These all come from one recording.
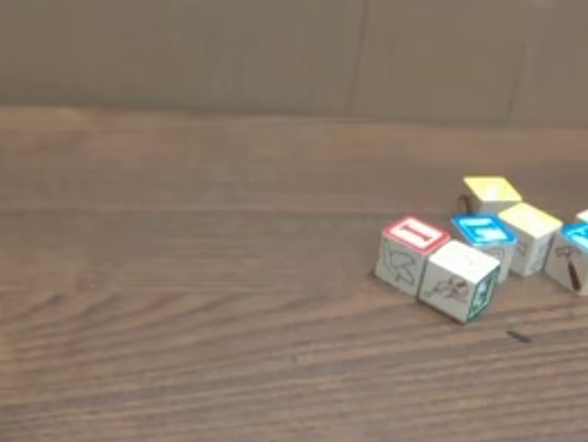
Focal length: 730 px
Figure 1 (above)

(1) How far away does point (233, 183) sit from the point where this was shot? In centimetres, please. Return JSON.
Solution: {"answer_cm": 51.3}
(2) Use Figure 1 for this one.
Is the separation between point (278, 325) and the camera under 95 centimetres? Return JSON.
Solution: {"answer": true}
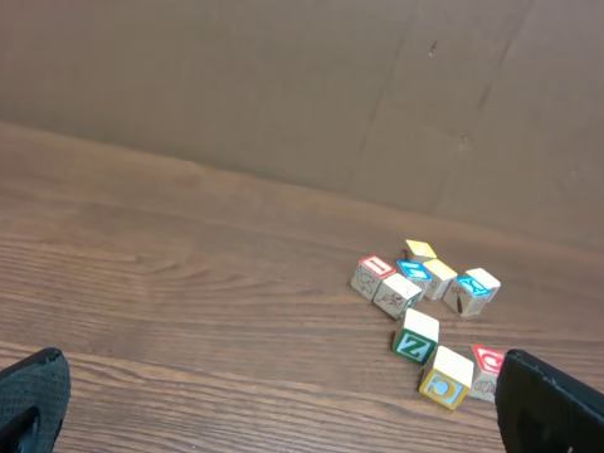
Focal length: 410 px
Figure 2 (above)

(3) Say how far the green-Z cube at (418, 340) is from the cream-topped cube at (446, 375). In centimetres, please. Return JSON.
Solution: {"answer_cm": 4.0}
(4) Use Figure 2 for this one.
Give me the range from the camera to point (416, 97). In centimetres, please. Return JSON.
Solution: {"answer_cm": 58.6}
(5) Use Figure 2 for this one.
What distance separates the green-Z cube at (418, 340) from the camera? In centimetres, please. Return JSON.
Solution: {"answer_cm": 35.1}
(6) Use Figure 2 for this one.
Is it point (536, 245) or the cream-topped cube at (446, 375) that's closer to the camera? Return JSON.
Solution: {"answer": "cream-topped cube at (446, 375)"}
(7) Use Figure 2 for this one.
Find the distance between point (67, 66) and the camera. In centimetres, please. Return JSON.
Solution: {"answer_cm": 53.2}
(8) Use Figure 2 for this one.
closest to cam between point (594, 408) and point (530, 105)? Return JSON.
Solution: {"answer": "point (594, 408)"}
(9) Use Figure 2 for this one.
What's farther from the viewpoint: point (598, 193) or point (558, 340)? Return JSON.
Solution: {"answer": "point (598, 193)"}
